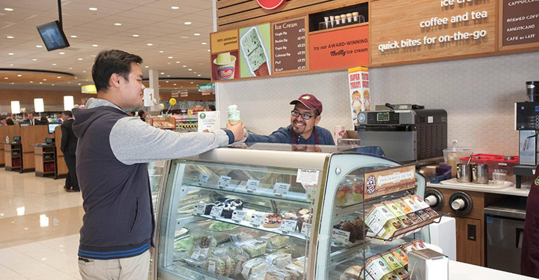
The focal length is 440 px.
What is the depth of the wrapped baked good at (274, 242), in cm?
218.2
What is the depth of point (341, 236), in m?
1.71
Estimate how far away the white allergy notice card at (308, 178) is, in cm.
167.9
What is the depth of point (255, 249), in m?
2.21
